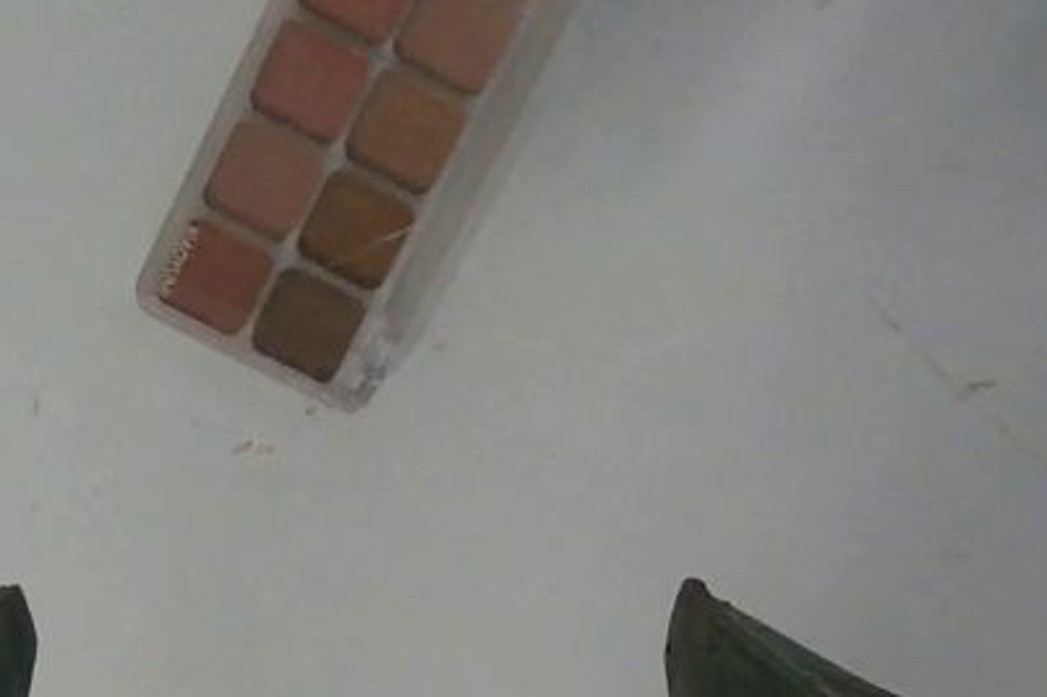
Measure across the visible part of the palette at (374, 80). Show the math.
True size ≈ 5.3 cm
Endpoints: (260, 26), (505, 143)
Apparent size = √((505 − 260)² + (143 − 26)²) = 272 px
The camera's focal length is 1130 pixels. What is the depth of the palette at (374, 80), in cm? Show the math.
Distance = focal length × true size / apparent size = 1130 × 5.3 / 272 = 22.0 cm
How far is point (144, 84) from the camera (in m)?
0.223
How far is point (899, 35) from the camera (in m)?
0.223
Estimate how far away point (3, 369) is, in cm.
23.5
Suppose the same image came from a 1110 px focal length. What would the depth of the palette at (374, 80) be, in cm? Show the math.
Distance = focal length × true size / apparent size = 1110 × 5.3 / 272 = 21.6 cm
